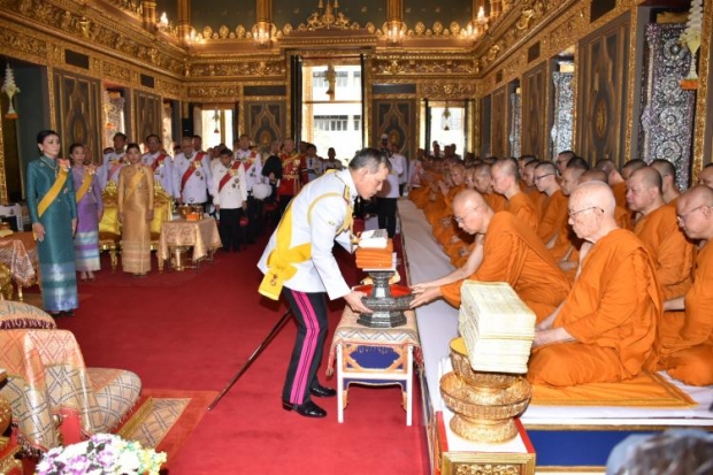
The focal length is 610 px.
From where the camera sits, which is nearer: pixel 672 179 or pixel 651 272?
pixel 651 272

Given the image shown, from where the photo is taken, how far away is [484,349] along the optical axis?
6.31 feet

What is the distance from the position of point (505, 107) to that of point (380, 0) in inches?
209

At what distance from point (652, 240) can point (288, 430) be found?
2.52 meters

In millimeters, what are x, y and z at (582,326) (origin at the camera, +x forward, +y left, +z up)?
(2654, -985, -386)

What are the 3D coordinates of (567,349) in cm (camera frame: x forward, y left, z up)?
(267, -93, -49)

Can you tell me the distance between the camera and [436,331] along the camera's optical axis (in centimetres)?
352

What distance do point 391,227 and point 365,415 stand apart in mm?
6795

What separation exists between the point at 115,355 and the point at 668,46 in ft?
18.7

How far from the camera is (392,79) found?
15.4 meters

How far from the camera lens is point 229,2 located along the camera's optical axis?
1605cm

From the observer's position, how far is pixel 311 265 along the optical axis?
3.38 m

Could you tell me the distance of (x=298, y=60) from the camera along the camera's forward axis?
15.1 m

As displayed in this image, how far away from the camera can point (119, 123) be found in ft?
40.7

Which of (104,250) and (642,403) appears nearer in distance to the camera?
(642,403)

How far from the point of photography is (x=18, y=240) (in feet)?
17.6

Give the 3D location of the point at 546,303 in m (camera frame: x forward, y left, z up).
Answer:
(3.55, -1.11, -0.38)

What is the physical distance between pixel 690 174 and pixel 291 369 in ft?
13.2

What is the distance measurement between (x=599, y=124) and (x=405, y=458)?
17.6 feet

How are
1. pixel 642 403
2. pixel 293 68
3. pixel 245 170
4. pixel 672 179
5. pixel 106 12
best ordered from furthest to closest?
1. pixel 293 68
2. pixel 106 12
3. pixel 245 170
4. pixel 672 179
5. pixel 642 403

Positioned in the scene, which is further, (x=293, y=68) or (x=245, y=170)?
(x=293, y=68)

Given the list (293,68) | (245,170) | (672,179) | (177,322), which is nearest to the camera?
(672,179)

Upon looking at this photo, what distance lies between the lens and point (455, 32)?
50.8 feet
